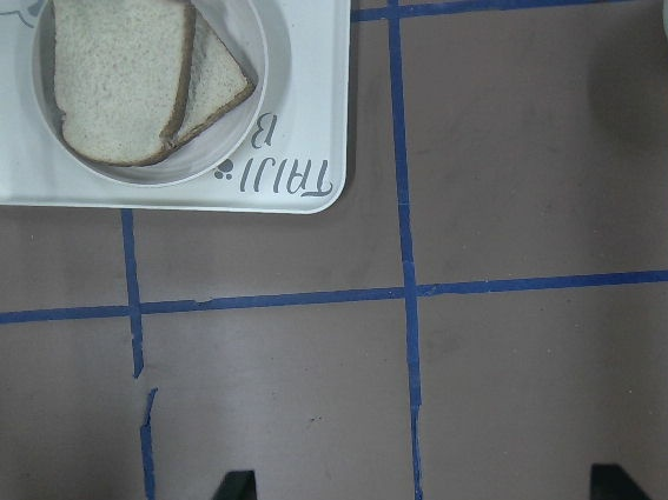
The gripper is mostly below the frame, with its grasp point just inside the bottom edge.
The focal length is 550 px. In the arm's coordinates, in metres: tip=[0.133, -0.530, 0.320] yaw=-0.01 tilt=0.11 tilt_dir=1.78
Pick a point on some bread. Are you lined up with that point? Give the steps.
Bread: pixel (121, 50)
Where the gripper would land: (404, 348)
Gap right in the picture ≈ -0.216 m
Gap up in the picture ≈ 0.245 m
Picture right, in the arm's axes = (cos(yaw), sin(yaw)) = (cos(-0.01), sin(-0.01)) = (1.000, -0.010)
Picture up, in the arm's axes = (-sin(yaw), cos(yaw)) = (0.010, 1.000)
Move = gap right × picture right + gap up × picture up = -0.216 × (1.000, -0.010) + 0.245 × (0.010, 1.000) = (-0.214, 0.247) m
Goal = tip + move = (0.133, -0.530) + (-0.214, 0.247) = (-0.081, -0.283) m
Length of the move = √((-0.214)² + 0.247²) = 0.327 m
Lined up (within 0.02 m)? 0.327 ≥ 0.02, so no
